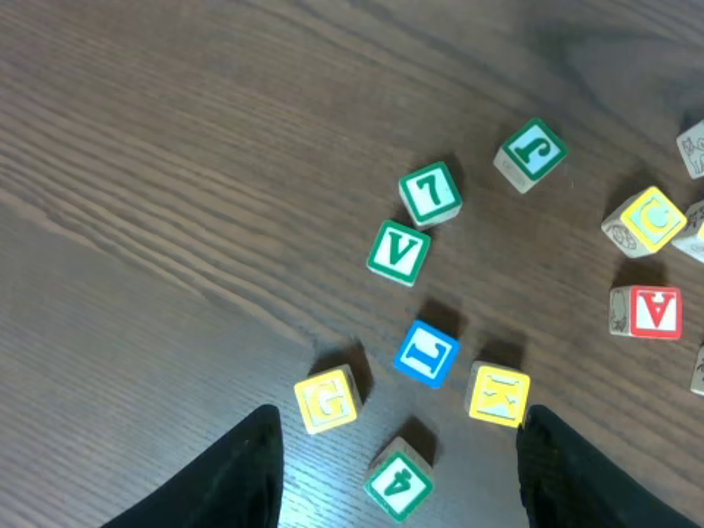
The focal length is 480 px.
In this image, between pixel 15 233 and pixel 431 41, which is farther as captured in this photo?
pixel 15 233

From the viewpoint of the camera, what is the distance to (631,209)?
0.865ft

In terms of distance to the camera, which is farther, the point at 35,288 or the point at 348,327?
the point at 35,288

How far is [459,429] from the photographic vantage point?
29.2 centimetres

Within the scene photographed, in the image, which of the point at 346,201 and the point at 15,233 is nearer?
the point at 346,201

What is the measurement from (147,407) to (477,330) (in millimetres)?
217

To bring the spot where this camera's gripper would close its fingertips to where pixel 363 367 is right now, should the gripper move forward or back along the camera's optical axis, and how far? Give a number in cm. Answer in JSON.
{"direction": "forward", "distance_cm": 20.8}

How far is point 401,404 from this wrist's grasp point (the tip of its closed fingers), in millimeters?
211

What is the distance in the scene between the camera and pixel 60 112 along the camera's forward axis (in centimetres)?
34.8

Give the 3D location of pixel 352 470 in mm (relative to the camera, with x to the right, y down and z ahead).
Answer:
(1, 128, 298)

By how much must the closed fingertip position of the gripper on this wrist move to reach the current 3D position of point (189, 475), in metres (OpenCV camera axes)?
(-0.030, -0.005, -0.027)

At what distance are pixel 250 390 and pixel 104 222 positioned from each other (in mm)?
150

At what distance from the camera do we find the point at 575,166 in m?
0.30

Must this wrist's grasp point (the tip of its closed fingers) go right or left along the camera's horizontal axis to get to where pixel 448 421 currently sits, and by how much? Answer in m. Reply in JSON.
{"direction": "right", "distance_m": 0.052}

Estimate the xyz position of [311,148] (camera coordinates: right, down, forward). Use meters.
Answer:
(-0.026, -0.077, 0.323)

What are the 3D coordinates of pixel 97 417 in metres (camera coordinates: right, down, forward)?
(-0.163, 0.099, 0.321)

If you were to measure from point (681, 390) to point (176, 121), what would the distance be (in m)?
0.37

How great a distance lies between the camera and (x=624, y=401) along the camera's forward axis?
281mm

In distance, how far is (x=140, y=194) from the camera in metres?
0.33

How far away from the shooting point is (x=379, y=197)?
31.4cm

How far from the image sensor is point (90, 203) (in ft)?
1.11

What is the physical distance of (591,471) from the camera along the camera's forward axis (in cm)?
6.4

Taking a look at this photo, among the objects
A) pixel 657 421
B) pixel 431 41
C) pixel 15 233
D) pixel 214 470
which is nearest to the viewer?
pixel 214 470

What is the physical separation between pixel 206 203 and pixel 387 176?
0.402ft

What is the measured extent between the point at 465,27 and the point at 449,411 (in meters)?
0.26

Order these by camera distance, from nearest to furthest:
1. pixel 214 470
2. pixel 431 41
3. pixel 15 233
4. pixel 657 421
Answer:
pixel 214 470, pixel 657 421, pixel 431 41, pixel 15 233

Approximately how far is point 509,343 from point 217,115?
247 millimetres
